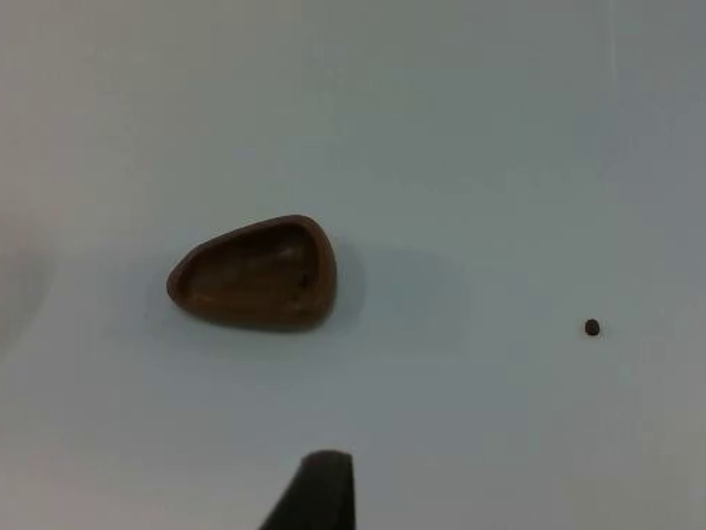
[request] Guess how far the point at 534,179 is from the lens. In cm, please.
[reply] about 55.6 cm
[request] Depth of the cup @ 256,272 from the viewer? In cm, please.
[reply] about 50.7 cm
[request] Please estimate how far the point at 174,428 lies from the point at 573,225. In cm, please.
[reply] about 26.3 cm
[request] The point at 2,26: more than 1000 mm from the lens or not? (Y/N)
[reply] N
